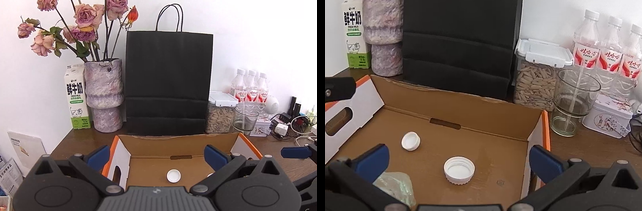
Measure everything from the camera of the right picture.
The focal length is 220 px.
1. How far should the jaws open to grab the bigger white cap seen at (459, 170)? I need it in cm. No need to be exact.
approx. 4 cm
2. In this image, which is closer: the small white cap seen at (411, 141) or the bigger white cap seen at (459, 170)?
the bigger white cap
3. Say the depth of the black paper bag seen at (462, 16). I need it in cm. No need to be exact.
approx. 41 cm
